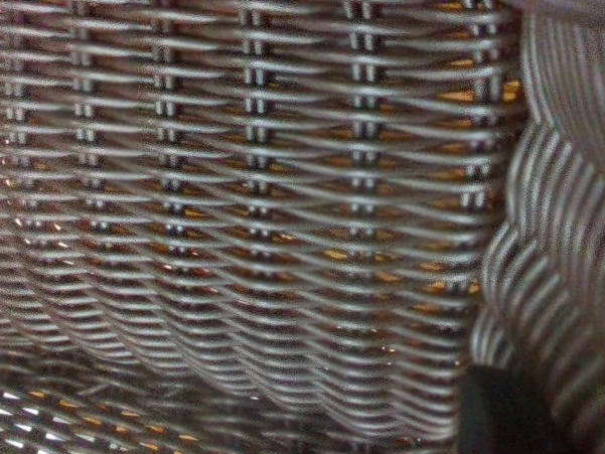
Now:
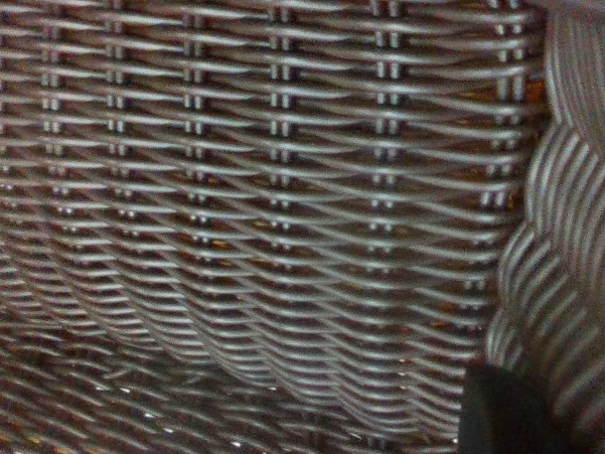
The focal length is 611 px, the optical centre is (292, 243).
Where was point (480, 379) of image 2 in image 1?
on the gripper
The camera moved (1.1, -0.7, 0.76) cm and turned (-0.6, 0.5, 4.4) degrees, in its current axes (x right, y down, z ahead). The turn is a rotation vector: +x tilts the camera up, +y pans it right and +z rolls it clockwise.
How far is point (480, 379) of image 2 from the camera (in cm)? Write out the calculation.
In image 1: it moves with the camera, so can't triangulate
Estimated depth ≈ 11.6 cm
